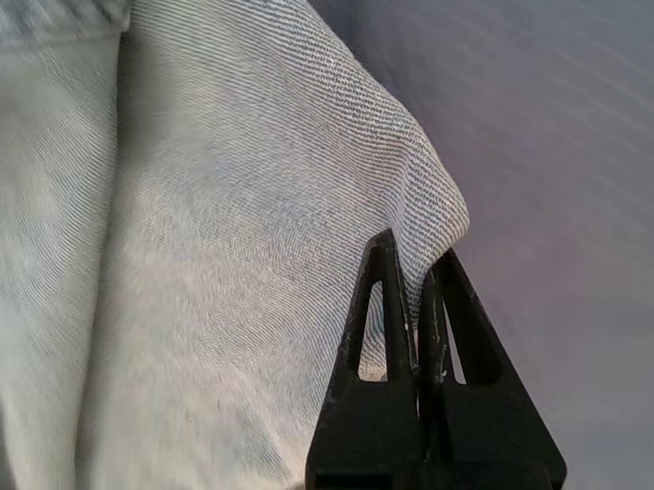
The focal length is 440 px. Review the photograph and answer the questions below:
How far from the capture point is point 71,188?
6.48 inches

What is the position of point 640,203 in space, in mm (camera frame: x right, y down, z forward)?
(118, -16, 154)

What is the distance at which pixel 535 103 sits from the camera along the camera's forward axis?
0.505 feet

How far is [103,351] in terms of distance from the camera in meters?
0.209

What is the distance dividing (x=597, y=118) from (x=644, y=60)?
0.024 metres

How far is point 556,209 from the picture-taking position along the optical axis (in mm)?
160

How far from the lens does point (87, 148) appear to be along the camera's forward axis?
0.161m

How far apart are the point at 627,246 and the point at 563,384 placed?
6.4cm

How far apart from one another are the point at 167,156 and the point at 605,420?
0.211 meters

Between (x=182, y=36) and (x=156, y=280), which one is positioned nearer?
(x=182, y=36)

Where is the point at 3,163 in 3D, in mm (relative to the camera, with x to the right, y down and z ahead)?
(-112, -28, 164)

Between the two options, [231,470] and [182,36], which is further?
[231,470]

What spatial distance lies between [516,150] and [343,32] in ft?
0.255

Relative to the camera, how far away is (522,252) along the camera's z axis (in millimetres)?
165

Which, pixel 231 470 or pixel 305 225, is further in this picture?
pixel 231 470

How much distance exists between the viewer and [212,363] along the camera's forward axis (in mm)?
192

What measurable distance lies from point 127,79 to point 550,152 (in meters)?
0.155

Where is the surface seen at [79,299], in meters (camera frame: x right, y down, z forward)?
(-0.096, 0.021, 0.181)

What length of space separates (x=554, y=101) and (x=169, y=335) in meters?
0.181

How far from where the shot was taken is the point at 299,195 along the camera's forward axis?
0.157m

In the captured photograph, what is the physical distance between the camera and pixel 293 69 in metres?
0.139
